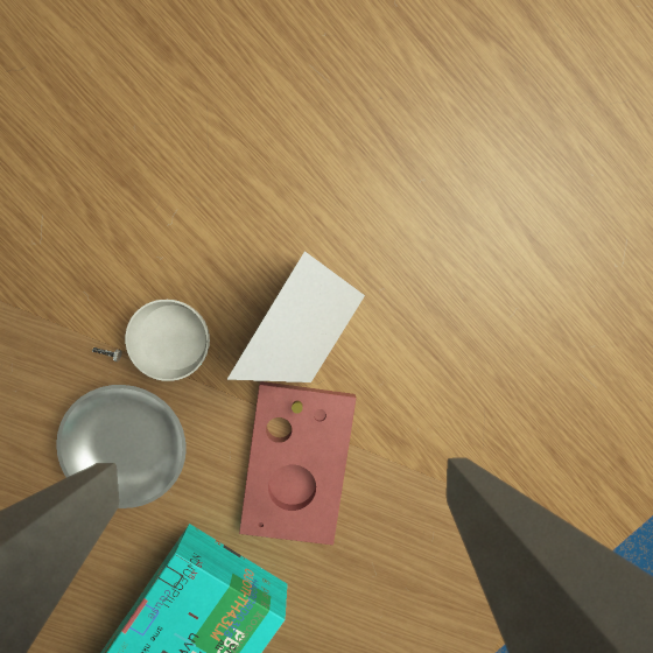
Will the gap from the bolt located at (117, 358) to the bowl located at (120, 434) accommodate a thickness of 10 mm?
yes

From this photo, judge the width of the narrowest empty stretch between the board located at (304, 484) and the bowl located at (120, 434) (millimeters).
50

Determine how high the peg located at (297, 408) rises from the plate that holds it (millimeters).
6

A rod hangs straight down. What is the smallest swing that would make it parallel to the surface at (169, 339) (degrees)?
90

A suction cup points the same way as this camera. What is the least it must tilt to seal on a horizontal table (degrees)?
6

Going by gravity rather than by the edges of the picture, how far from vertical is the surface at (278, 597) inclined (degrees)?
0

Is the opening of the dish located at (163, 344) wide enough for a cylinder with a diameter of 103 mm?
no

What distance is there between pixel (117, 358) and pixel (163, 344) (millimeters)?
37

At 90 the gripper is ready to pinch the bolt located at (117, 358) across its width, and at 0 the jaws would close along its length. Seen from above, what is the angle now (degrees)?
16

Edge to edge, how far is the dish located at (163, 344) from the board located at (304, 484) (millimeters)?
47

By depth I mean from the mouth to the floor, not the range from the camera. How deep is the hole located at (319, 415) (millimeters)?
4

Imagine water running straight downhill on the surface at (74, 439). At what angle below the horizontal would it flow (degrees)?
42

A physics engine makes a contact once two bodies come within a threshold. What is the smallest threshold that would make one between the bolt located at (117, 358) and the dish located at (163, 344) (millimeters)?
14

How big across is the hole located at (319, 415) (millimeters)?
10

